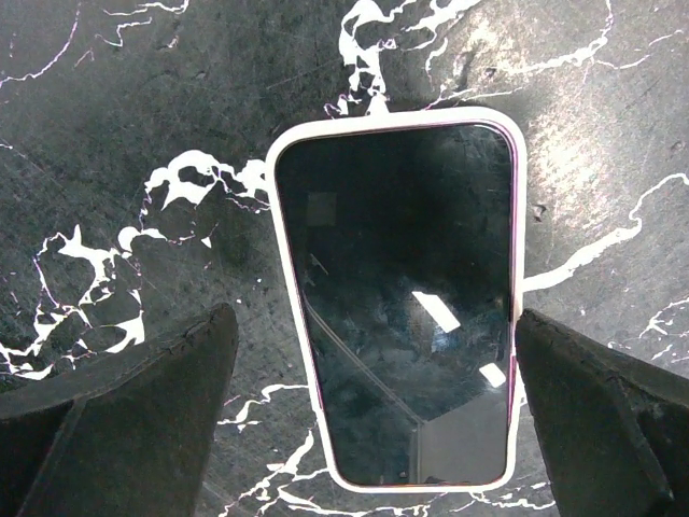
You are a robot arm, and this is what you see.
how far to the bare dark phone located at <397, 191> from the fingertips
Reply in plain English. That's about 41 mm.
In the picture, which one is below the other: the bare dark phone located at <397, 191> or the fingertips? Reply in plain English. The fingertips appear below the bare dark phone located at <397, 191> in the picture.
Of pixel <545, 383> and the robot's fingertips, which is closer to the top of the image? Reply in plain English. The robot's fingertips are closer to the top edge than pixel <545, 383>.
